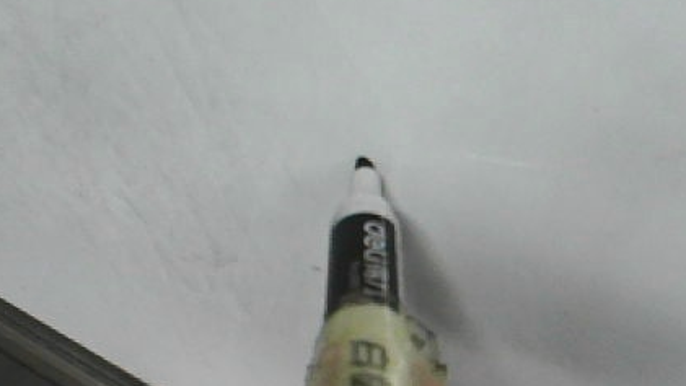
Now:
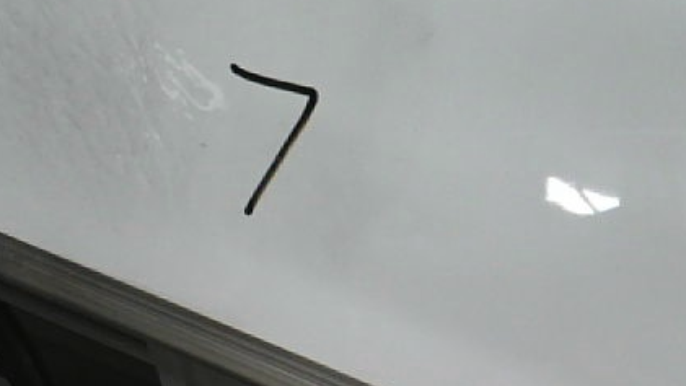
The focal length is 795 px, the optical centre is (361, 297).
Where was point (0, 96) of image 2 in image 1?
[35, 160]
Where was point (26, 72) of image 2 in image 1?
[62, 130]
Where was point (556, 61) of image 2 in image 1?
out of view
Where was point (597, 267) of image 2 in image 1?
out of view
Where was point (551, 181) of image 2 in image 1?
out of view
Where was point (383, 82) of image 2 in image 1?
[636, 214]
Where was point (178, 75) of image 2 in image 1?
[272, 159]
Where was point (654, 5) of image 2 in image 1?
out of view
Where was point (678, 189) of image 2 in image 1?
out of view
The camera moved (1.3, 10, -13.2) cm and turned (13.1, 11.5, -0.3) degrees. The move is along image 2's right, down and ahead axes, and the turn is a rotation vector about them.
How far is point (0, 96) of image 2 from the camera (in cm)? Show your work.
In image 1: (35, 160)
Lens distortion: small
With the camera's turn undone = (35, 160) rotated by (-13.1, -11.5, 0.3) degrees = (-165, 336)
Disparity in y = 336 - 96 = 240 px
Pixels from centre = 336 - 297 = 39 px
Depth = (focal length * move down - pixels from centre * move ahead) / disparity = (795 * 10 - 39 * (-13.2)) / 240 = (7950 - (-514.8)) / 240 = 8464.8 / 240 = 35.3 cm
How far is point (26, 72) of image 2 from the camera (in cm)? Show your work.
In image 1: (62, 130)
Lens distortion: small
With the camera's turn undone = (62, 130) rotated by (-13.1, -11.5, 0.3) degrees = (-128, 305)
Disparity in y = 305 - 72 = 233 px
Pixels from centre = 305 - 297 = 8 px
Depth = (focal length * move down - pixels from centre * move ahead) / disparity = (795 * 10 - 8 * (-13.2)) / 233 = (7950 - (-105.6)) / 233 = 8055.6 / 233 = 34.6 cm
